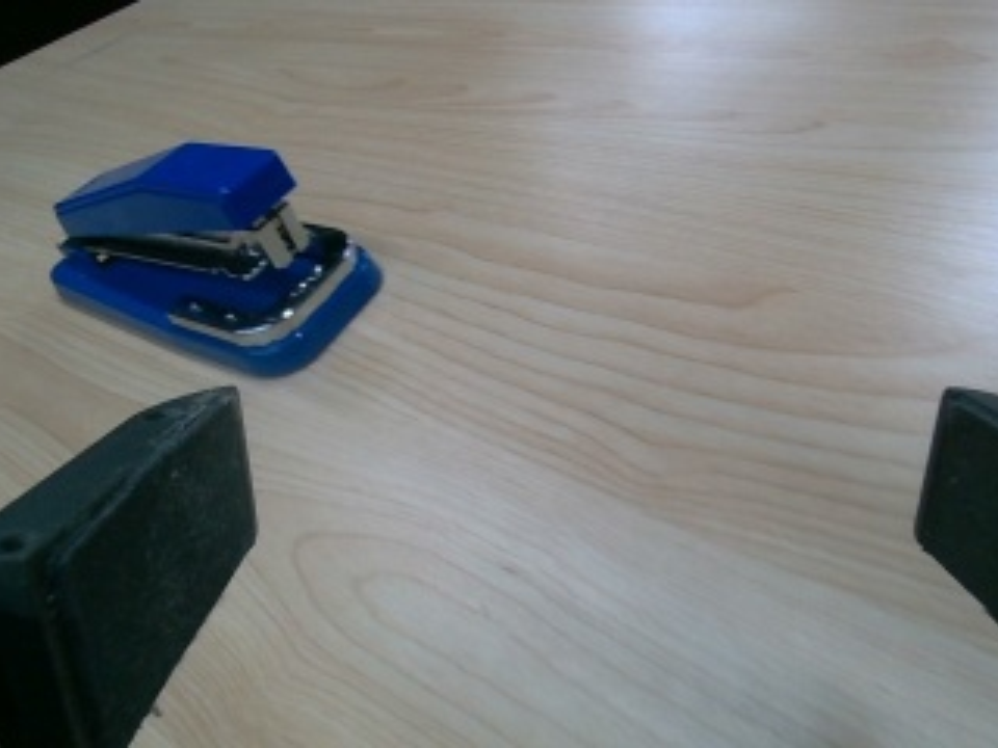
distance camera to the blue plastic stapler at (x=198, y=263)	8.6 inches
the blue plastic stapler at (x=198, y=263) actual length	4.2 inches
